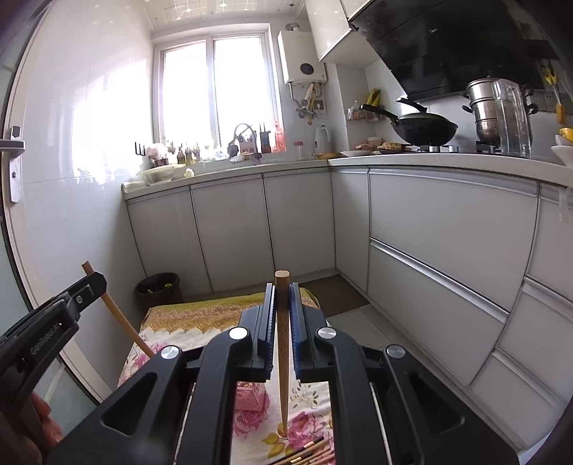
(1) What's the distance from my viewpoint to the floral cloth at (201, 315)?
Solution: Its depth is about 26.8 inches.
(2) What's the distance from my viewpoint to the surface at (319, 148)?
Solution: Its depth is about 64.0 inches.
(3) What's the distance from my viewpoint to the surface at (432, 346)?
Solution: Its depth is about 23.8 inches.
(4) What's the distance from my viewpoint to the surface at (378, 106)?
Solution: Its depth is about 51.9 inches.
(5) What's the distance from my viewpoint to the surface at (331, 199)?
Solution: Its depth is about 51.1 inches.
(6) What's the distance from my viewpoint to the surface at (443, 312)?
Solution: Its depth is about 22.1 inches.
